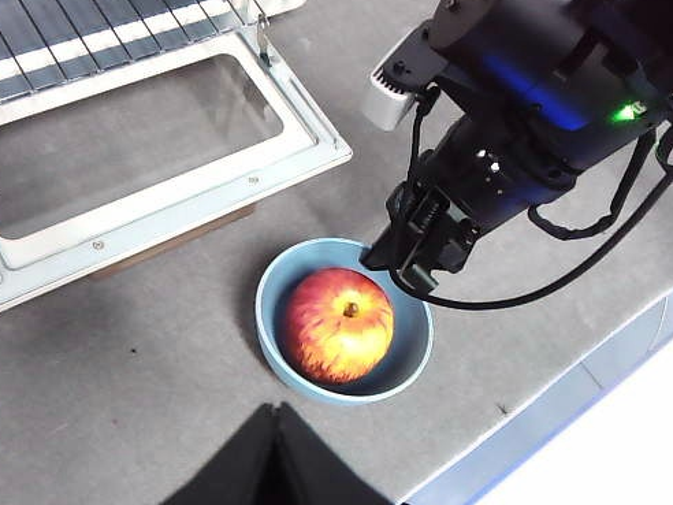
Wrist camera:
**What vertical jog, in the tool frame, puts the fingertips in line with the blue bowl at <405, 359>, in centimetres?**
11.4 centimetres down

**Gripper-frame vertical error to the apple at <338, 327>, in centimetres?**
8.5 centimetres down

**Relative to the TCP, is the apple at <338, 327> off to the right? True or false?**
true

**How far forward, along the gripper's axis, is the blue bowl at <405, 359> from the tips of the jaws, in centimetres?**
27.2 centimetres

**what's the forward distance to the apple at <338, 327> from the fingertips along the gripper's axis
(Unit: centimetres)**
25.8 centimetres

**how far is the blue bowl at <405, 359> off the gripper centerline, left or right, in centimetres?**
8.7 centimetres to the right

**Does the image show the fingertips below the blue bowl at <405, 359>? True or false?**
true

